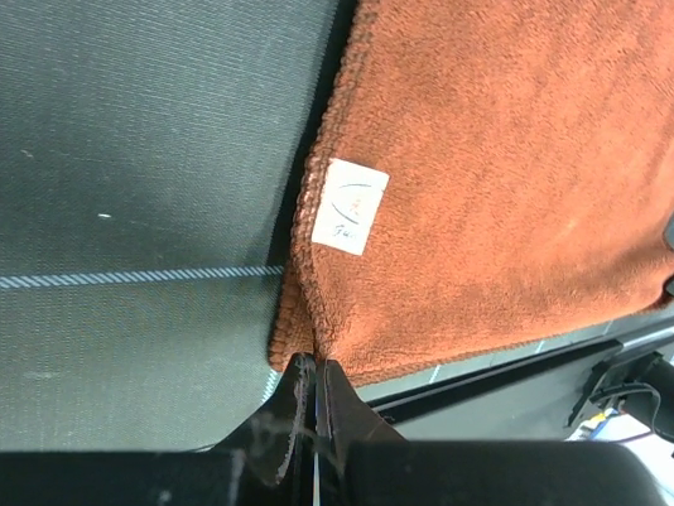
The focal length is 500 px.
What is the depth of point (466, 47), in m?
0.145
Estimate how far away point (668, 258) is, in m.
0.318
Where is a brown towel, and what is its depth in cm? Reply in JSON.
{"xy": [540, 131], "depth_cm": 18.8}
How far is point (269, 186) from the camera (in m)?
0.136
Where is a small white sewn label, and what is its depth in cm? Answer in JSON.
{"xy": [352, 188], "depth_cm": 14.8}
